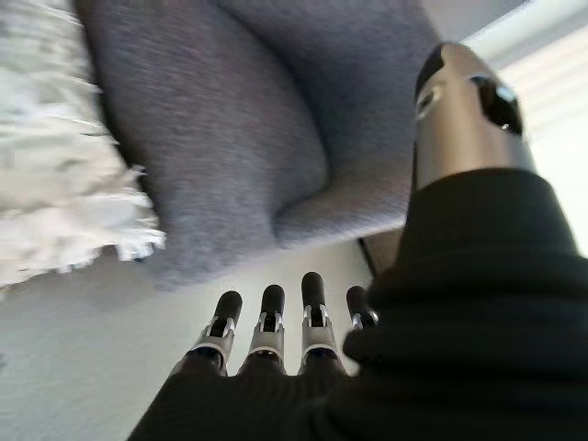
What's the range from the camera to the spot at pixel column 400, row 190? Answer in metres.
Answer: 0.494 metres
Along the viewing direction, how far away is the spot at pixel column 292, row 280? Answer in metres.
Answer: 1.133 metres
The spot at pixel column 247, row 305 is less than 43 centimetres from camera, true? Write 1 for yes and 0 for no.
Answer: 0
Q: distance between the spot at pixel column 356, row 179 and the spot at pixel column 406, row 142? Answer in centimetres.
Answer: 17.2 centimetres
